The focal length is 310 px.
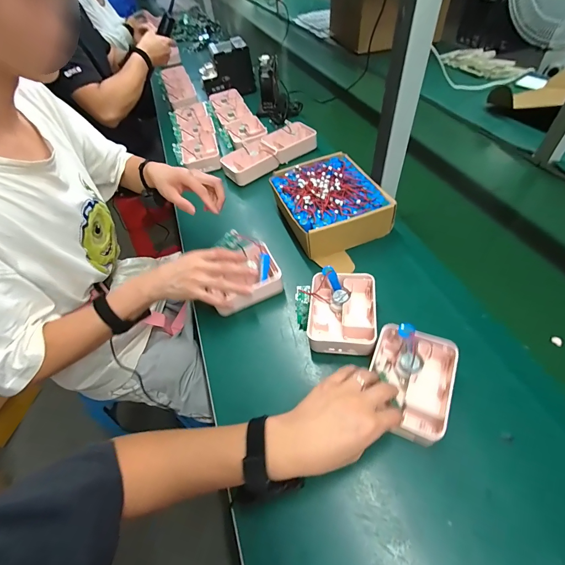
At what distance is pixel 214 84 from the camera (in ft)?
3.579

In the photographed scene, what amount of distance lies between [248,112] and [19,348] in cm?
82.4

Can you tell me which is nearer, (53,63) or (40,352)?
(53,63)

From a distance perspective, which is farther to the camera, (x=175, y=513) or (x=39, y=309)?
(x=175, y=513)

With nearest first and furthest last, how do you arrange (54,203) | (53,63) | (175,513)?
(53,63) < (54,203) < (175,513)

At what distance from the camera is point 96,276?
0.602m

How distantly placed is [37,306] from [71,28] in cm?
38.9

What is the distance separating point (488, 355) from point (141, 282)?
0.542 metres

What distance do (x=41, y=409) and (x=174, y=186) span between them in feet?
3.799

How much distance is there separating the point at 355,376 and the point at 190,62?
1.811m

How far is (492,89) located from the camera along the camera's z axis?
0.892m

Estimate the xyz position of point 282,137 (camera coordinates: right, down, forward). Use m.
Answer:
(-0.001, -0.393, 0.851)

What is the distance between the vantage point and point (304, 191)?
599 millimetres

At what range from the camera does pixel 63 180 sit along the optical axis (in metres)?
0.545

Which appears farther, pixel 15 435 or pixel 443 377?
pixel 15 435

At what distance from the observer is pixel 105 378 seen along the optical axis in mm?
648

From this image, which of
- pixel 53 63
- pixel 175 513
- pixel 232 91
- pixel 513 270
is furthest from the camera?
pixel 175 513

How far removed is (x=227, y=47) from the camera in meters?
1.063

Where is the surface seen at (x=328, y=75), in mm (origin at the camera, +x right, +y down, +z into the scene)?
(228, -1024, 1554)

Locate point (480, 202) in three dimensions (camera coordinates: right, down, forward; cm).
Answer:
(55.4, -22.3, 87.7)

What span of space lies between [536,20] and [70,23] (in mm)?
1478

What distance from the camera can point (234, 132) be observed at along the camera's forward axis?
0.894m

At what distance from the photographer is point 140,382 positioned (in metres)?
0.642
